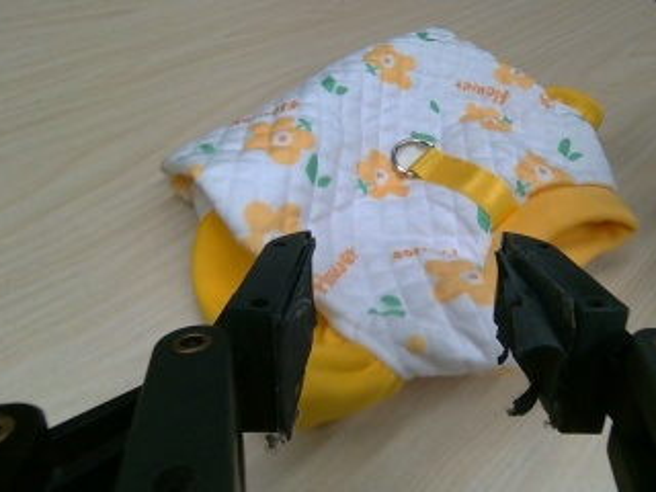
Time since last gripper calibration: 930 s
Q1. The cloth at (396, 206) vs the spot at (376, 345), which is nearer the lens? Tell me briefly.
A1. The nearer one is the spot at (376, 345).

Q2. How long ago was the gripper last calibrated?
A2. The gripper was last calibrated 930 s ago.

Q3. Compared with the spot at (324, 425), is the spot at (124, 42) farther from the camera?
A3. Yes.

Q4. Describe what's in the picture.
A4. A white quilted garment with a flower print and yellow trim lies on a light wood-grain surface, with black gripper fingers in the foreground.

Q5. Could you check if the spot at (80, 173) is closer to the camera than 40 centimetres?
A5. Yes.

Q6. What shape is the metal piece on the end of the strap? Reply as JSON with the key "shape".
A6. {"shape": "D-shaped ring"}

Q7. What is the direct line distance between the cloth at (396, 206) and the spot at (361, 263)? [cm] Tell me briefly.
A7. ~3.7 centimetres

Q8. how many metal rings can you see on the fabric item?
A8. just one

